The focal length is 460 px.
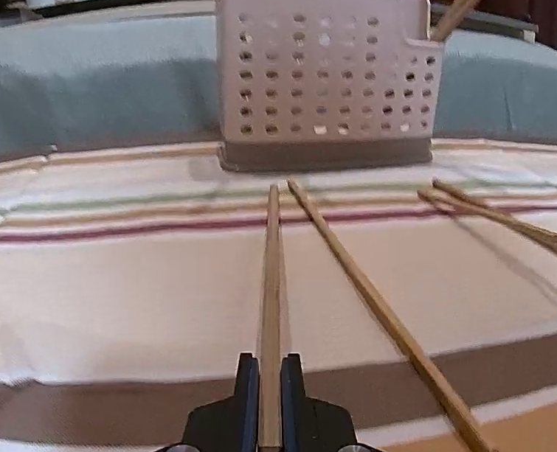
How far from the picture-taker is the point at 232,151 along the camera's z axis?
1.165ft

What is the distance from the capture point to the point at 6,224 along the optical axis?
0.28 metres

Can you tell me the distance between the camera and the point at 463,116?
0.59 meters

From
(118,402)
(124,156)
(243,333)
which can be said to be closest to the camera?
(118,402)

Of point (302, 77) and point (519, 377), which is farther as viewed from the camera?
point (302, 77)

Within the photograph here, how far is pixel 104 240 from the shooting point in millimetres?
265

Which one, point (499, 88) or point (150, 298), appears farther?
point (499, 88)

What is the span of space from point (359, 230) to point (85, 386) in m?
0.18

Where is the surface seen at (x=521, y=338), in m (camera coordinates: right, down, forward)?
(0.116, 0.052, 0.189)

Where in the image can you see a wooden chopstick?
[271, 282]

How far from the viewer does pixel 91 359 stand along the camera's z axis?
17.6 centimetres

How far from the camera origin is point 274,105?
0.34 meters

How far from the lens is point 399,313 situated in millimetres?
208

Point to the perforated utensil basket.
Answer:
[330,91]

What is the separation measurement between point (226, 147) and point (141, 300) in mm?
175

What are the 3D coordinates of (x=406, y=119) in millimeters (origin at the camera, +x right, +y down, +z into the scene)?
(107, -91, 365)

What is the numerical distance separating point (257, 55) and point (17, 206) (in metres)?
0.21

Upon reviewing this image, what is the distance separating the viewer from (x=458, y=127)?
0.60 metres

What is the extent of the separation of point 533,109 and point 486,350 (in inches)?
21.91
